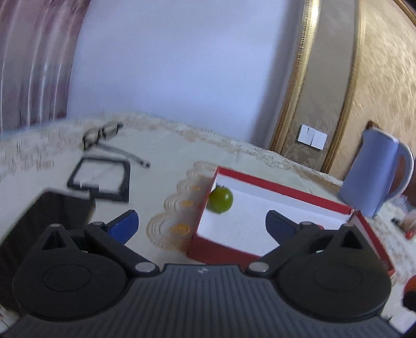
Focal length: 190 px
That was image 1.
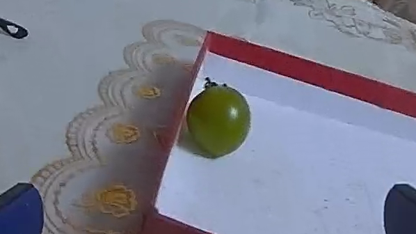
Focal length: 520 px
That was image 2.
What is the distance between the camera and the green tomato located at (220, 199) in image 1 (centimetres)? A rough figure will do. 25 centimeters.
